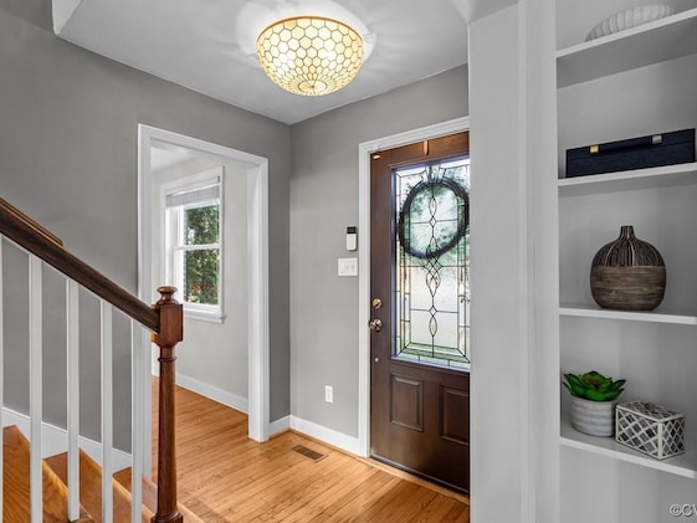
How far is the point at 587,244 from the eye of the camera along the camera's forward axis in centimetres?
140

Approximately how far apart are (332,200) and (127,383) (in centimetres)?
171

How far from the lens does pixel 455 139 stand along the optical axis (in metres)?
2.24

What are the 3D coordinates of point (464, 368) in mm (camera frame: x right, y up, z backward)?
(655, -606, -2209)

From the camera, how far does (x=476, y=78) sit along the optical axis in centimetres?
137

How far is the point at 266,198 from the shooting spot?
9.54 feet

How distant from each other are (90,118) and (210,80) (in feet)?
2.33

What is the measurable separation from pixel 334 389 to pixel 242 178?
2.02 m

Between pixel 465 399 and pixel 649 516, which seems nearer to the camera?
pixel 649 516

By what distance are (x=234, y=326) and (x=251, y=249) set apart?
1060mm

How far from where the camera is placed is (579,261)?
1411 mm

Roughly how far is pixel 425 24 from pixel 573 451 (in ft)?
6.25

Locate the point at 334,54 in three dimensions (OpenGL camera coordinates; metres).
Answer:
(-0.06, 0.94, -1.76)

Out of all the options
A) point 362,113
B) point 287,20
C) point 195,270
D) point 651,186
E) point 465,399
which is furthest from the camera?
point 195,270

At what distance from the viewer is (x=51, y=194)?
1.95 meters

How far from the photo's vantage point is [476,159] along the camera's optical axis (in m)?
1.37

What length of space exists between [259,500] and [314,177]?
213 cm

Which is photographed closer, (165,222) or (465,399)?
(465,399)

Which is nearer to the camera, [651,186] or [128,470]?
[651,186]

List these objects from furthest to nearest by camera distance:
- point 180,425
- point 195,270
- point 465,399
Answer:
point 195,270, point 180,425, point 465,399

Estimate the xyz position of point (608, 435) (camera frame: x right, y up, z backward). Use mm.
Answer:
(837, -561, -1254)

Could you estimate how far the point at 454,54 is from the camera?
2072mm

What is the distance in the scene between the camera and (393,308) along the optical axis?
2.50m
